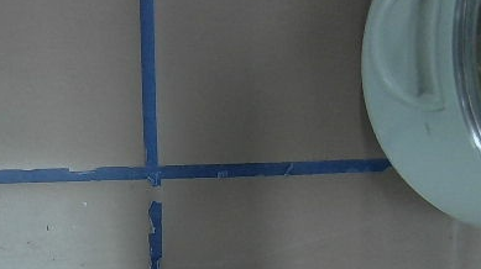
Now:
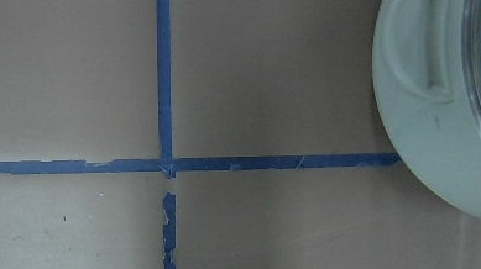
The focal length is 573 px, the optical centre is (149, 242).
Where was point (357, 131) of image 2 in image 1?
[347, 136]
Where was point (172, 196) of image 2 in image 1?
[158, 205]
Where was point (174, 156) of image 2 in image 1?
[160, 163]
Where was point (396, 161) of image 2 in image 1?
[386, 167]
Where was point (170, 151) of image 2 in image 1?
[155, 158]
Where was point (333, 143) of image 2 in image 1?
[322, 149]
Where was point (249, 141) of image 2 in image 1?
[236, 147]
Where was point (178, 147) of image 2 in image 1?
[164, 154]
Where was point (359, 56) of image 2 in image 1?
[348, 59]
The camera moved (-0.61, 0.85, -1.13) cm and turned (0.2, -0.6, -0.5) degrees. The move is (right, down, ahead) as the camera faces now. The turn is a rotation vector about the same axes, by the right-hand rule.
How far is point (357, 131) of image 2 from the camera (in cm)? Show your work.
In image 1: (347, 136)
Lens distortion: small
Without the rotation = (347, 136) rotated by (-0.2, 0.6, 0.5) degrees = (355, 139)
Parallax in y = 139 - 131 = 8 px, too small to triangulate
Depth ≈ 44.3 cm
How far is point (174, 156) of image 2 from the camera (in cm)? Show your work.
In image 1: (160, 163)
Lens distortion: small
Without the rotation = (160, 163) rotated by (-0.2, 0.6, 0.5) degrees = (167, 165)
Parallax in y = 165 - 156 = 9 px, too small to triangulate
Depth ≈ 44.4 cm
